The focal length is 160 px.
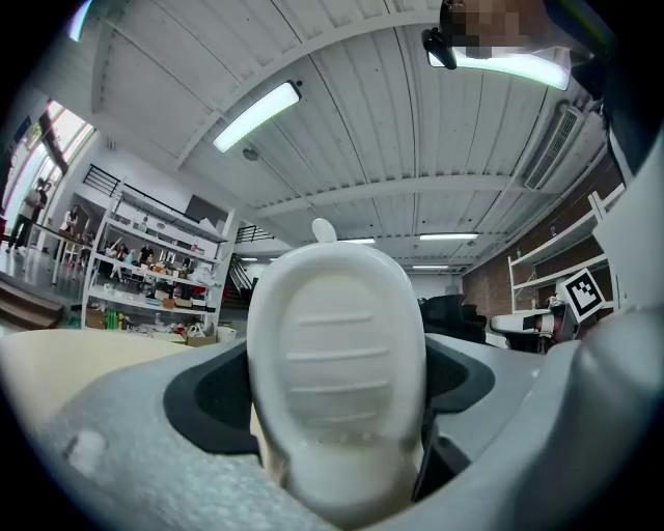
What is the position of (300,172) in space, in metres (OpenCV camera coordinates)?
(-0.483, -1.280, 2.062)

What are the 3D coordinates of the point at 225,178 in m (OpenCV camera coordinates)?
(-1.837, -1.398, 2.169)

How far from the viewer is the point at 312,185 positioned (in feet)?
7.582

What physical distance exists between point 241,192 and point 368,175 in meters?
2.297

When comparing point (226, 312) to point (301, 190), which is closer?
point (301, 190)

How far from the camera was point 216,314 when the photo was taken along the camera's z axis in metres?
2.239

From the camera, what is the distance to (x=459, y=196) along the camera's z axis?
1.988 metres

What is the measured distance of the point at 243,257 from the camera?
19.028ft

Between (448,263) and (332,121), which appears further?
(448,263)

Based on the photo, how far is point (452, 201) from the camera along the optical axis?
2142 millimetres

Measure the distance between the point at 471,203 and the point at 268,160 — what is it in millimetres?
3256

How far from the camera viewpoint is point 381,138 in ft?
4.614

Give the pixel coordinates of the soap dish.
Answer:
(337,363)

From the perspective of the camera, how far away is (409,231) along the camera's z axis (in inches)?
134.70

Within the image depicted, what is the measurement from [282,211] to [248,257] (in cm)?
379.8

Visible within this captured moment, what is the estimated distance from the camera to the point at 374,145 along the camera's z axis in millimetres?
1519

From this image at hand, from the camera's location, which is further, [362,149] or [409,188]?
[409,188]

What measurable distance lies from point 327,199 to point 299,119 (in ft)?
4.198
